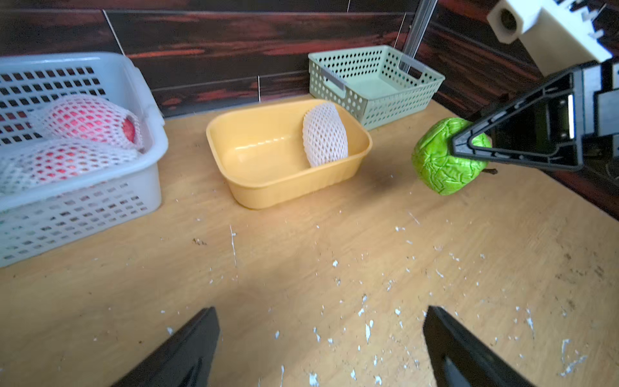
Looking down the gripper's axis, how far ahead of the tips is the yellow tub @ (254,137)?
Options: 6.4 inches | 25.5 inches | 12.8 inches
12.8 inches
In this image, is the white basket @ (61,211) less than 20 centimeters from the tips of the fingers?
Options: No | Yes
No
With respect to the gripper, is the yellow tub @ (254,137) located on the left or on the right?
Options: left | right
left
